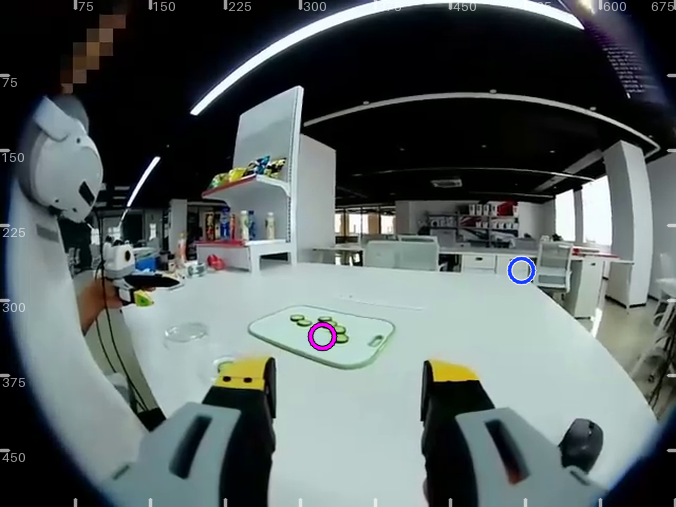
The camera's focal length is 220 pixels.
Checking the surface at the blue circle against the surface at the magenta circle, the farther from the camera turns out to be the surface at the blue circle.
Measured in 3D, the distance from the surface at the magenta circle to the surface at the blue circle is two thousand four hundred fifty-one millimetres.
